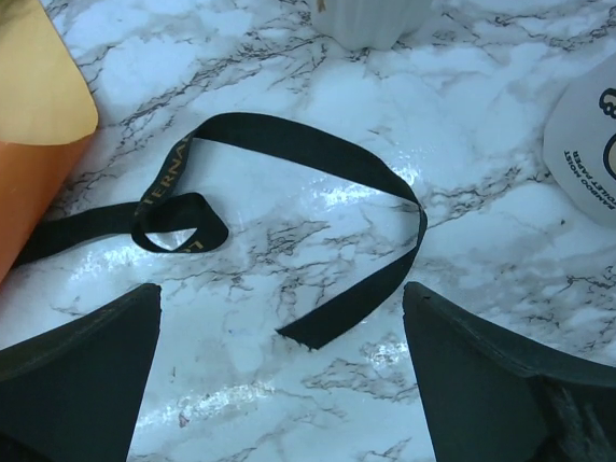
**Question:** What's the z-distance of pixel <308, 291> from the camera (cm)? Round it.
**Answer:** 26 cm.

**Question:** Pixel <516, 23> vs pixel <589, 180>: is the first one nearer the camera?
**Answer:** No.

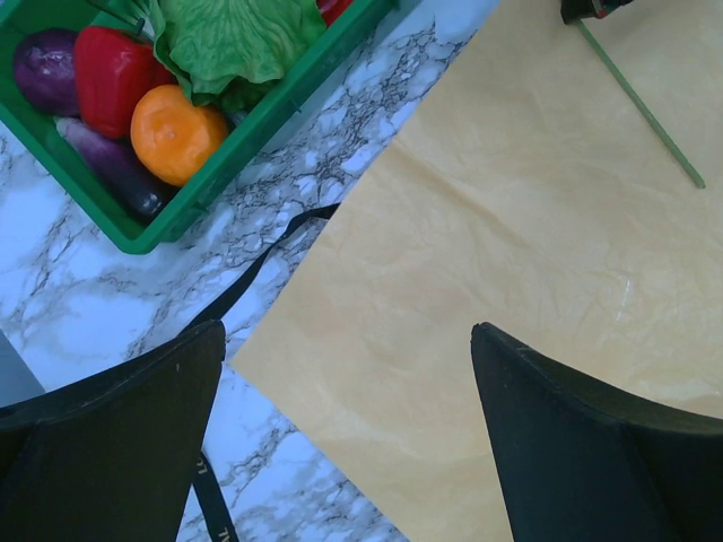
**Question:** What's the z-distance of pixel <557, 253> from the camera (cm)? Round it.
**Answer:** 37 cm.

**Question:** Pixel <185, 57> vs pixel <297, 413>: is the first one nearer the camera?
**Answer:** Yes.

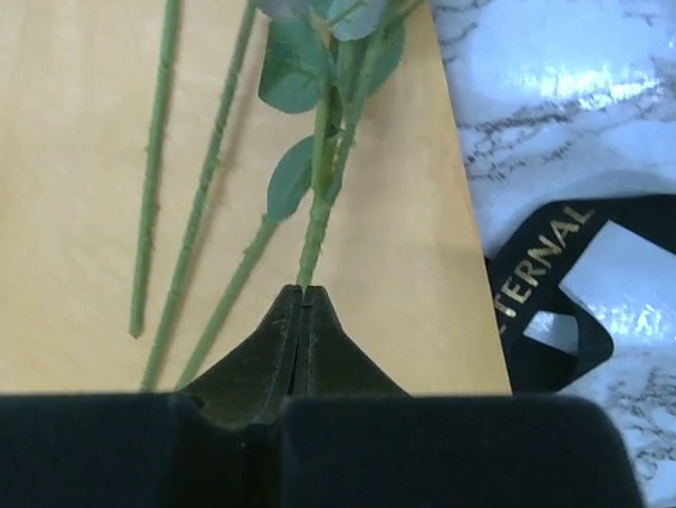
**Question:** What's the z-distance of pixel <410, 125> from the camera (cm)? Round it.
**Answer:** 22 cm.

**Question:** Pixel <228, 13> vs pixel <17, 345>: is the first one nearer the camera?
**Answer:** Yes.

